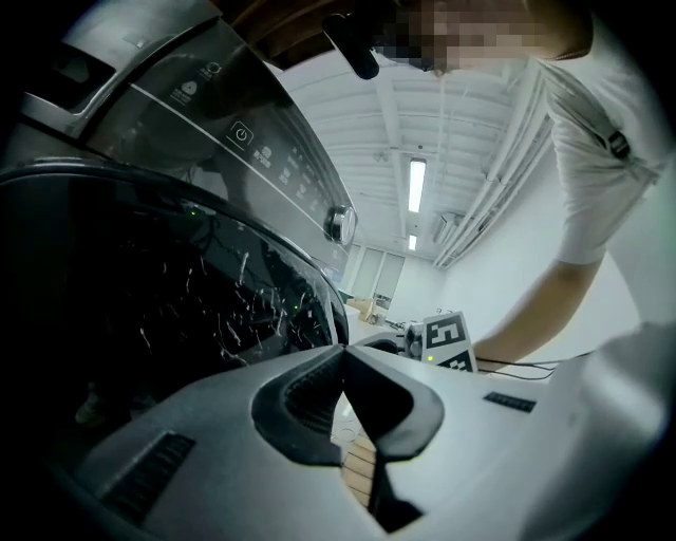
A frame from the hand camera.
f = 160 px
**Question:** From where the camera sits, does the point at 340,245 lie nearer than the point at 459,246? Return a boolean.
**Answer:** True

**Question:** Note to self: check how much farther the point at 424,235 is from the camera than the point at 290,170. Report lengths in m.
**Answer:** Approximately 3.71m

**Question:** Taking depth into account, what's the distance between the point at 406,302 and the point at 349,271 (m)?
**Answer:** Approximately 2.10m

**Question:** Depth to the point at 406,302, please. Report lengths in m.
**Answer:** Approximately 4.50m

